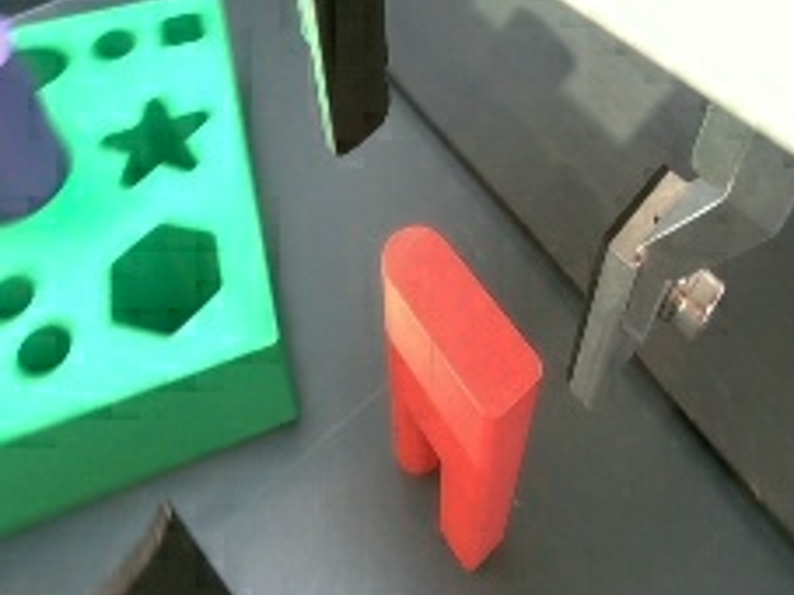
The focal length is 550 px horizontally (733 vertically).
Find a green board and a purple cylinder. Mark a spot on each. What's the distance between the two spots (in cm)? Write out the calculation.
Green board: pixel (141, 334), depth ≈ 23.0 cm
Purple cylinder: pixel (33, 155), depth ≈ 25.2 cm
Gap in the image plane ≈ 8.9 cm
Depth gap = 25.2 - 23.0 = 2.2 cm
Straight-line distance = sqrt(gap in the image plane^2 + depth gap^2) = sqrt(8.9^2 + 2.2^2) = 9.2 cm
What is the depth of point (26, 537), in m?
0.241
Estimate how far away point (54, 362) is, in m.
0.242
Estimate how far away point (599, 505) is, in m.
0.255
